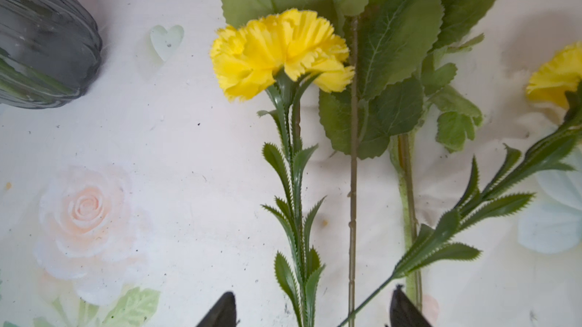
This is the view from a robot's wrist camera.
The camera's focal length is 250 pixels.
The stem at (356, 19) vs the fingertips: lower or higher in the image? Higher
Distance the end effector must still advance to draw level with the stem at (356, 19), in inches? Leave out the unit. 4.0
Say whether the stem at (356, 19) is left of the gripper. No
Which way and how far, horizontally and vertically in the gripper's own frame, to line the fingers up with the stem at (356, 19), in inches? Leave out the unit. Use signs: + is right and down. 1.0, -3.7
